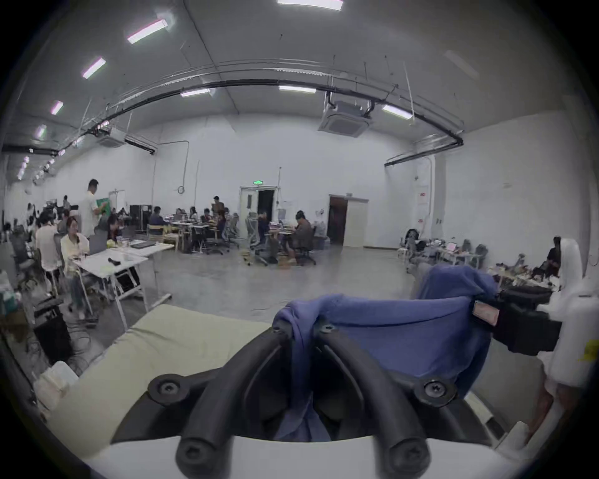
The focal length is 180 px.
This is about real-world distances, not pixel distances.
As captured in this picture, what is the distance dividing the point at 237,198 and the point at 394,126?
6.974m

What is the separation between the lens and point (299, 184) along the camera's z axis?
6.625 m

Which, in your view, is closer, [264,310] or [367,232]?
[264,310]

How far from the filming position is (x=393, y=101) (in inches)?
146.81

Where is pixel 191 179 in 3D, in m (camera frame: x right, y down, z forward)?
(-4.506, -2.529, 6.210)

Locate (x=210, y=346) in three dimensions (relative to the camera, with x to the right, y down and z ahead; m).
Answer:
(-0.515, 0.614, 0.817)

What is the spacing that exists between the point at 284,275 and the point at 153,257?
246.7 centimetres

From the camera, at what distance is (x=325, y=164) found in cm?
657.1

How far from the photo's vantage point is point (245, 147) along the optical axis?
6216mm

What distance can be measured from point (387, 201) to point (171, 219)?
8.244 m

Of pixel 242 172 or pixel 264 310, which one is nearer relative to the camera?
pixel 264 310

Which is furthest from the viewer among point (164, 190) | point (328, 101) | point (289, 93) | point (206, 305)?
point (164, 190)

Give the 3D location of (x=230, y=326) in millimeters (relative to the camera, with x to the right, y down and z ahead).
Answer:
(-470, 582, 1055)

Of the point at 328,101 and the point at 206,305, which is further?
the point at 328,101

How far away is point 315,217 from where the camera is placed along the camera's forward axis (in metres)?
6.874

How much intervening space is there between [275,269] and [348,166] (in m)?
5.201

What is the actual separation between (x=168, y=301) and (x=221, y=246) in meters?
3.061

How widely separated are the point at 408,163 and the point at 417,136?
1415 millimetres

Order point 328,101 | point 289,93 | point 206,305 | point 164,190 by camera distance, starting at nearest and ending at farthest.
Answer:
point 206,305, point 328,101, point 289,93, point 164,190

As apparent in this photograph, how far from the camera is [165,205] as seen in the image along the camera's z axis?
628.3 centimetres

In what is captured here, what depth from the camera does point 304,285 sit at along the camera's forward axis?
126.03 inches

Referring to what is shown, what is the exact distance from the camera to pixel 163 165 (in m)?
5.984

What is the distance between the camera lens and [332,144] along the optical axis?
6440 mm
